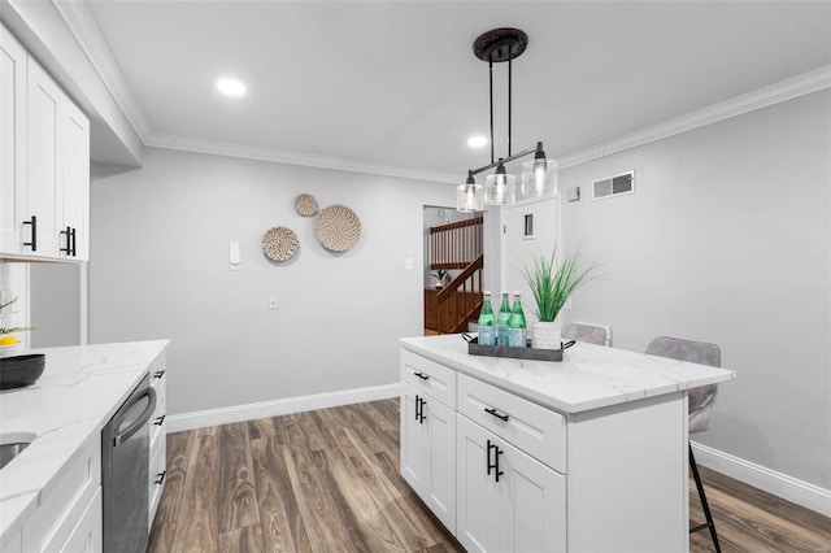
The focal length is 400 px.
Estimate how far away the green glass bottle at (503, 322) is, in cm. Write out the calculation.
Edges: (506, 292), (500, 345)
Actual span ~ 25.1 cm
Span in pixels = sqrt((506 - 500)**2 + (345 - 292)**2) = 53 px
Depth = focal length * actual span / span in pixels = 400 * 25.1 / 53 = 189.4 cm
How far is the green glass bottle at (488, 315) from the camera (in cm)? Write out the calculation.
Edges: (487, 291), (487, 345)
Actual span ~ 25.8 cm
Span in pixels = 345 - 291 = 54 px
Depth = focal length * actual span / span in pixels = 400 * 25.8 / 54 = 191.1 cm
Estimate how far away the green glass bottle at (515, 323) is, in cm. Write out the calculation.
Edges: (516, 292), (516, 347)
Actual span ~ 25.6 cm
Span in pixels = 347 - 292 = 55 px
Depth = focal length * actual span / span in pixels = 400 * 25.6 / 55 = 186.2 cm
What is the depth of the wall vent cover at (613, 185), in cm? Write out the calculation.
Edges: (592, 189), (634, 181)
Actual span ~ 35.1 cm
Span in pixels = sqrt((634 - 592)**2 + (189 - 181)**2) = 43 px
Depth = focal length * actual span / span in pixels = 400 * 35.1 / 43 = 326.5 cm
